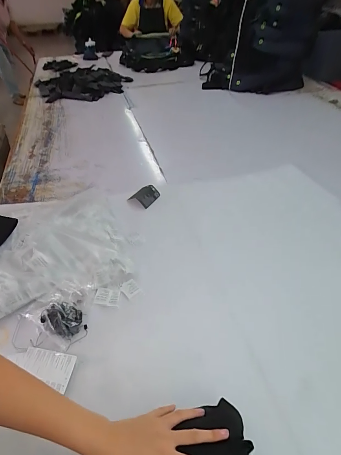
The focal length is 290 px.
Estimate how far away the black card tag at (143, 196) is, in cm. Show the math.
Edge pixels: (127, 200), (160, 194)
Real size ≈ 11.1 cm
Apparent size = √((160 − 127)² + (200 − 194)²) = 34 px
Depth = focal length × real size / apparent size = 290 × 11.1 / 34 = 94.7 cm
